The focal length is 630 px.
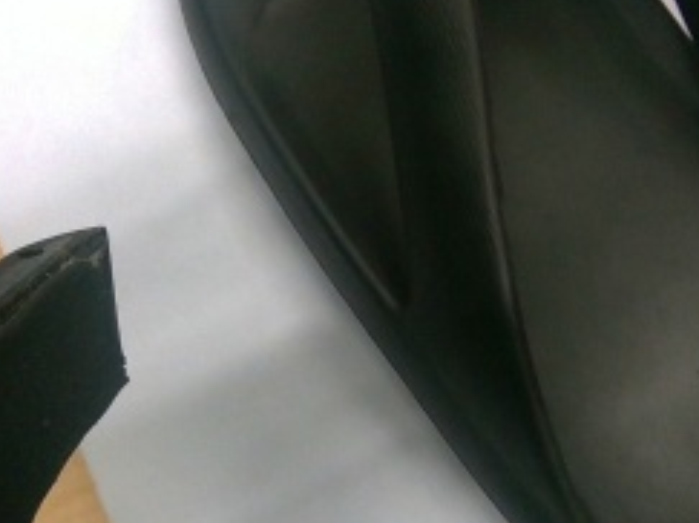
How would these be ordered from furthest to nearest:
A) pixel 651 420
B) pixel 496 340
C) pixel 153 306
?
pixel 153 306, pixel 651 420, pixel 496 340

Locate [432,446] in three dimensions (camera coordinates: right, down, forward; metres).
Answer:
(0.022, 0.048, 0.164)

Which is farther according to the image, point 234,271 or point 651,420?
point 234,271

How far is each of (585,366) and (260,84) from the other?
0.114 metres

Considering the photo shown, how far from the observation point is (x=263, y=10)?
174 millimetres

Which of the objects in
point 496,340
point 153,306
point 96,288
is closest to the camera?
point 96,288

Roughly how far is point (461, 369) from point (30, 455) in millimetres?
92

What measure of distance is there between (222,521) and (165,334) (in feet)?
0.169

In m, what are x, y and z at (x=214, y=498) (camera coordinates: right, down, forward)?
(-0.035, 0.062, 0.166)

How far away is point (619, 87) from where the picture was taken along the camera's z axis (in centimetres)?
17.2

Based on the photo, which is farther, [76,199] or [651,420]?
[76,199]

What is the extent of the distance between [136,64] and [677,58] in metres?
0.159

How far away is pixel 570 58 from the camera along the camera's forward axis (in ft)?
0.569

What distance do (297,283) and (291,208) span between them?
0.074 ft

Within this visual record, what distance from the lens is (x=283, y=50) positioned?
17.1 cm

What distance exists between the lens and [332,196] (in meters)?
0.159

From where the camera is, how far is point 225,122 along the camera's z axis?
0.605 ft

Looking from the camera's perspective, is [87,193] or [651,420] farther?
[87,193]

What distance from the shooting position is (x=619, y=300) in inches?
6.43

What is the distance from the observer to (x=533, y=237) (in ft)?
0.550

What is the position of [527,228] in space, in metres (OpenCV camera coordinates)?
(0.048, -0.009, 0.168)

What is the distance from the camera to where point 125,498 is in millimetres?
168

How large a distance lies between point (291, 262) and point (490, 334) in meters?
0.065
